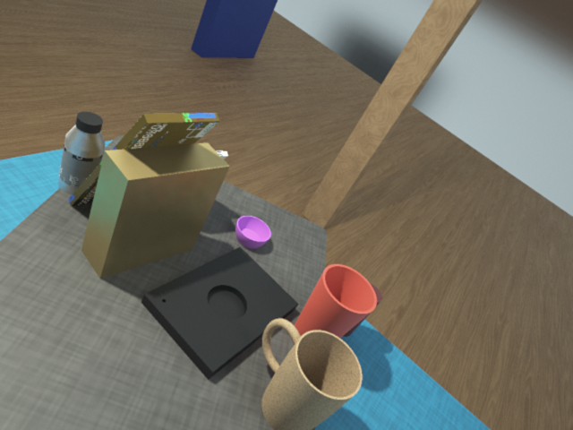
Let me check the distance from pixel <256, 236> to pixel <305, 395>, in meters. 0.315
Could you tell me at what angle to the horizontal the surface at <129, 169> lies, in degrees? 0
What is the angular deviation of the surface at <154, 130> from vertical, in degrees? 27
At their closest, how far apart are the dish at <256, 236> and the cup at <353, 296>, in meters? 0.127
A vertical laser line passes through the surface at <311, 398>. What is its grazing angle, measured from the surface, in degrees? 1
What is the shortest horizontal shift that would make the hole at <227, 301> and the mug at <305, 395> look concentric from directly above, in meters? 0.143
